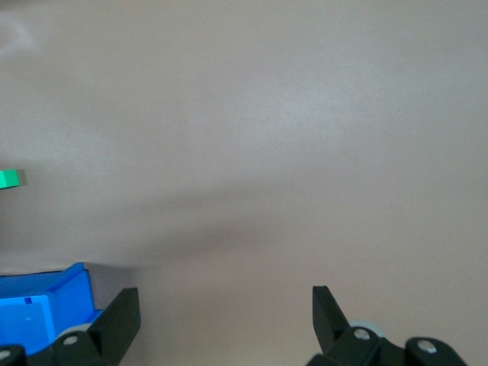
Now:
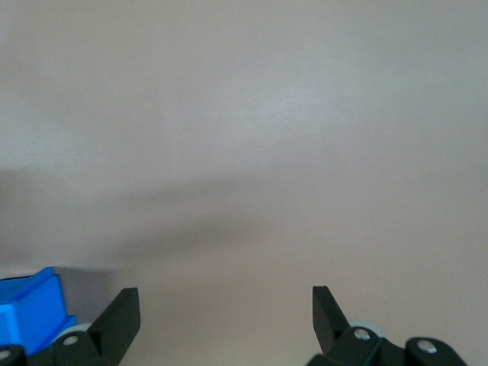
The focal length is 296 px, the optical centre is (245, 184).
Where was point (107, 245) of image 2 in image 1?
[133, 243]
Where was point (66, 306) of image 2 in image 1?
[94, 300]
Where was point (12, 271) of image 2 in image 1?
[46, 265]
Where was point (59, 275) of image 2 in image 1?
[88, 271]
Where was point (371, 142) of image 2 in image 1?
[394, 143]
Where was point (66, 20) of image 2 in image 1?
[98, 30]
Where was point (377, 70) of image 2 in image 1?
[399, 70]
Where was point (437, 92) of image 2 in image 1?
[463, 91]
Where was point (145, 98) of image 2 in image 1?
[170, 102]
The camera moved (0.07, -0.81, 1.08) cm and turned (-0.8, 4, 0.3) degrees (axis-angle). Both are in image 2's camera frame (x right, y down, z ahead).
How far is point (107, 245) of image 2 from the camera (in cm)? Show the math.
Match in image 1: (133, 243)
Lens distortion: small
Corrected for the turn = (133, 243) rotated by (0.8, -4, -0.3) degrees = (109, 241)
Parallax in y = 241 − 245 = -4 px, too small to triangulate
Depth ≈ 62.7 cm
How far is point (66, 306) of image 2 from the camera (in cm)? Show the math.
Match in image 1: (94, 300)
Lens distortion: small
Corrected for the turn = (94, 300) rotated by (0.8, -4, -0.3) degrees = (69, 301)
Parallax in y = 301 − 306 = -5 px, too small to triangulate
Depth ≈ 64.5 cm
